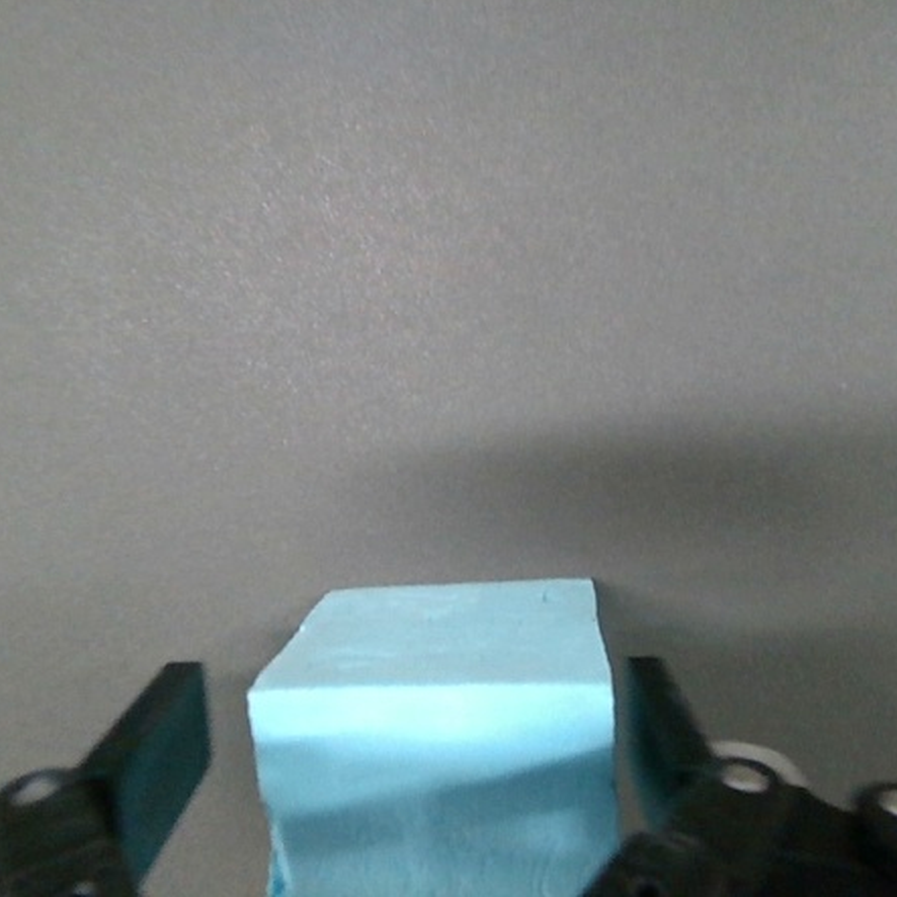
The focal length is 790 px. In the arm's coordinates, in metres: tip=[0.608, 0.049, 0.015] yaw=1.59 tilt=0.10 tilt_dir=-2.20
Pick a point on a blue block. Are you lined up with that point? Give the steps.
Blue block: at (442, 734)
Where the gripper would land: (418, 716)
Error right in the image: about 0.010 m
Error up in the image: about 0.016 m, after correcting for the viewing angle (in raw pixels, the point is below the landing spot)
Image right, in the arm's axes = (cos(yaw), sin(yaw)) = (cos(1.59), sin(1.59)) = (-0.019, 1.000)
Image up, in the arm's axes = (-sin(yaw), cos(yaw)) = (-1.000, -0.019)
Move = error right * image right + error up * image up = 0.010 * (-0.019, 1.000) + 0.016 * (-1.000, -0.019) = (-0.016, 0.010) m
New position = tip + move = (0.608, 0.049) + (-0.016, 0.010) = (0.592, 0.059) m
Distance to move = sqrt((-0.016)^2 + 0.010^2) = 0.019 m
Lined up (within 0.02 m)? 0.019 < 0.02, so yes
